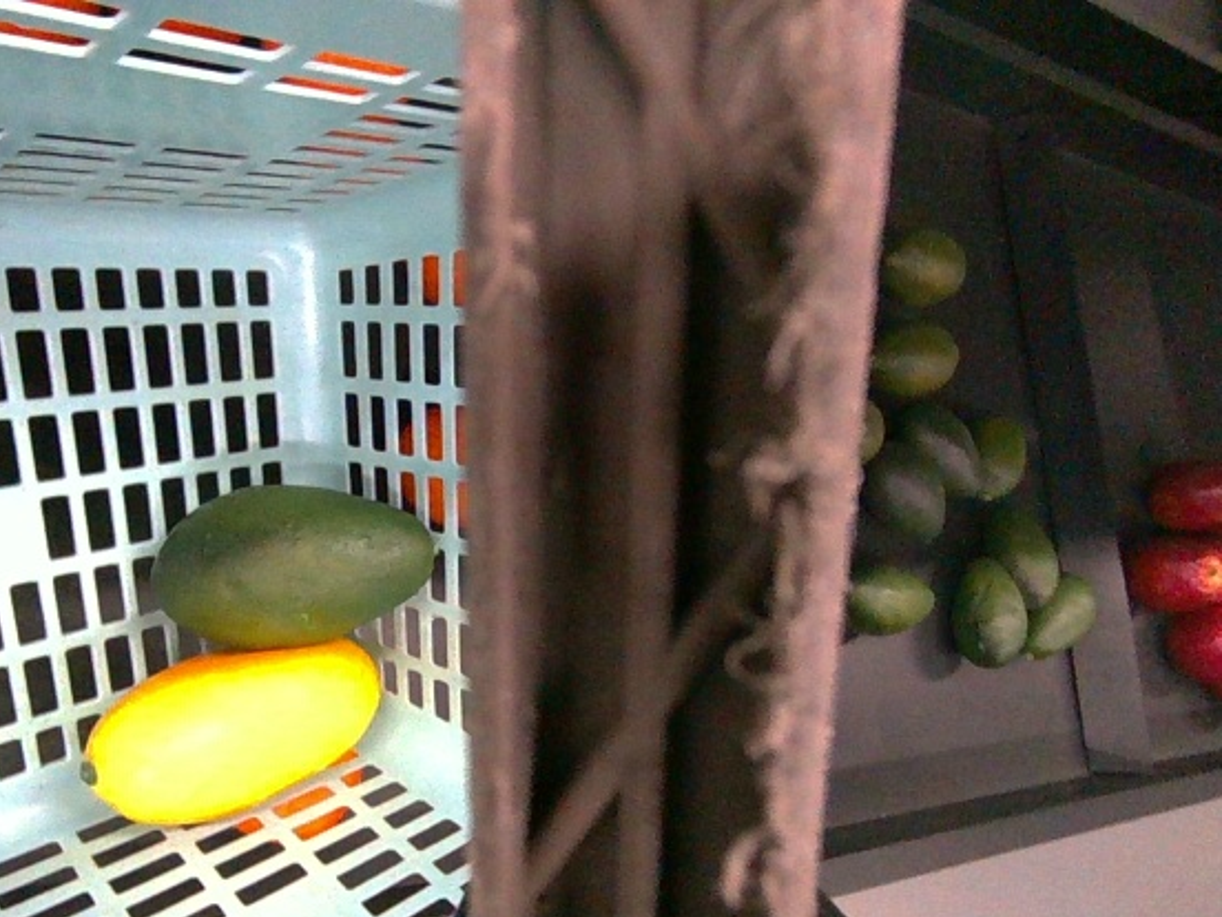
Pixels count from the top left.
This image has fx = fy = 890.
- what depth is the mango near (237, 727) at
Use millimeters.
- 286mm or so.
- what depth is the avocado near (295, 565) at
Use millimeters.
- 281mm or so.
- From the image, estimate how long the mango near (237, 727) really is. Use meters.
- Looks like 0.100m.
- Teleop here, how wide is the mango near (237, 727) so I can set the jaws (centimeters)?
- Something like 5.4cm.
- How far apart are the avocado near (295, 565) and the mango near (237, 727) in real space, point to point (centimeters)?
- About 5.7cm apart.
